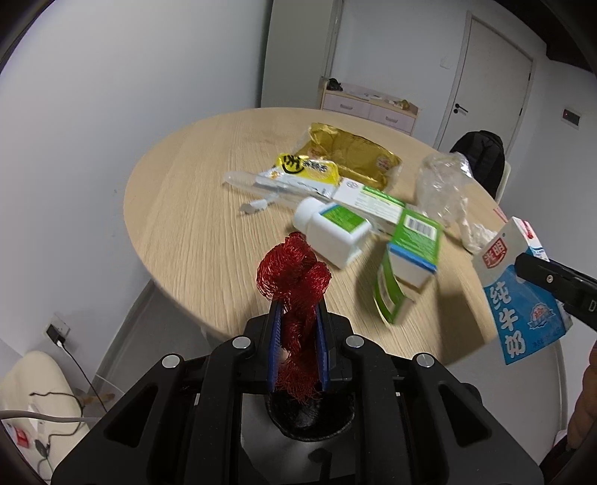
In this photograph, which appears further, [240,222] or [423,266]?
[240,222]

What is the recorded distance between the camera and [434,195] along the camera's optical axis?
226 millimetres

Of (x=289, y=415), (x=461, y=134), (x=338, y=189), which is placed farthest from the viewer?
(x=461, y=134)

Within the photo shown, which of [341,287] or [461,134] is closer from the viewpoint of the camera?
[341,287]

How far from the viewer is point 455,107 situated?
157.6 cm

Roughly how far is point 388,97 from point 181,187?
2.063 metres

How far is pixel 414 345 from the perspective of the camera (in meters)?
0.158

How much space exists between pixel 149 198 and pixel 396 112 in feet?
6.103

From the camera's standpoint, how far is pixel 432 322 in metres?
0.173

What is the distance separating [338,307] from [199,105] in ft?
3.519

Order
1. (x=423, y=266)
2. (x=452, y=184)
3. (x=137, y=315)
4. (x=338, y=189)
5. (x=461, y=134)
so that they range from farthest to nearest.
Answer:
1. (x=461, y=134)
2. (x=137, y=315)
3. (x=338, y=189)
4. (x=452, y=184)
5. (x=423, y=266)

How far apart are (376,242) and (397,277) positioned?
2.84 inches

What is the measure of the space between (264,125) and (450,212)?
453mm

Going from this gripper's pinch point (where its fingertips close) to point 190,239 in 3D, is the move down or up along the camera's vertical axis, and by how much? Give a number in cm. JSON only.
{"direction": "up", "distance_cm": 4.1}

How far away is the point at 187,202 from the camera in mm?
254

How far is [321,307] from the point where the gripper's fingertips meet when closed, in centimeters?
3.3

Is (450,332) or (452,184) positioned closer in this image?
(450,332)

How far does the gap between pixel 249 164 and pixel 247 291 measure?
229 millimetres

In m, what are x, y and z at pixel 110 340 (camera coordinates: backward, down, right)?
(-0.645, 0.389, -0.757)

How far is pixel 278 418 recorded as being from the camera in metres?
0.478

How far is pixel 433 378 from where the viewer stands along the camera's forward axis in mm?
53

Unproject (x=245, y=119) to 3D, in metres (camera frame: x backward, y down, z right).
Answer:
(-0.537, -0.337, -0.136)

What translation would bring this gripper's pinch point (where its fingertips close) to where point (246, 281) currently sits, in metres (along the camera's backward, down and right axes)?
(-0.056, -0.005, -0.041)

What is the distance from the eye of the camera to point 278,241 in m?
0.224

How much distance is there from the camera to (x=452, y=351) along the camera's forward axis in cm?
15.2

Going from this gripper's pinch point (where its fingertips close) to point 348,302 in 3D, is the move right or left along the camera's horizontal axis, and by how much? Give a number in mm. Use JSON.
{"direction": "right", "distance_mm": 44}

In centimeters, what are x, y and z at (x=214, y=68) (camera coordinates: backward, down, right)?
(-80.8, -84.7, -39.1)
